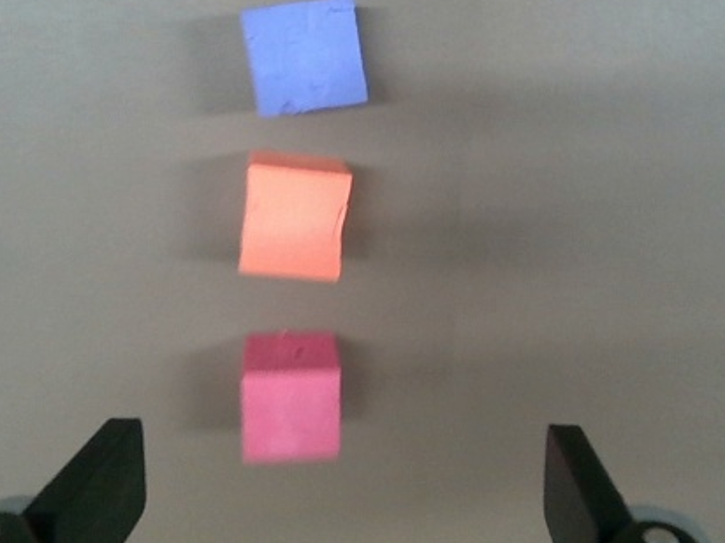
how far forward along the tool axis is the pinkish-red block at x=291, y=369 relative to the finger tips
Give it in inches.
10.0
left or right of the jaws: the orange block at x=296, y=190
left
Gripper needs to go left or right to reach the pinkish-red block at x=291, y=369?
left
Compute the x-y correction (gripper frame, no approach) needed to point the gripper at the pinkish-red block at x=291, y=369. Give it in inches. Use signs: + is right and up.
-2.0, -2.4
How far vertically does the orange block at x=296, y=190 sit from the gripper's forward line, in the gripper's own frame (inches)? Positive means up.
+2.0
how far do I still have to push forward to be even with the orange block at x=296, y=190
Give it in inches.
9.4
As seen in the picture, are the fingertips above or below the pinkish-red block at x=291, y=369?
below
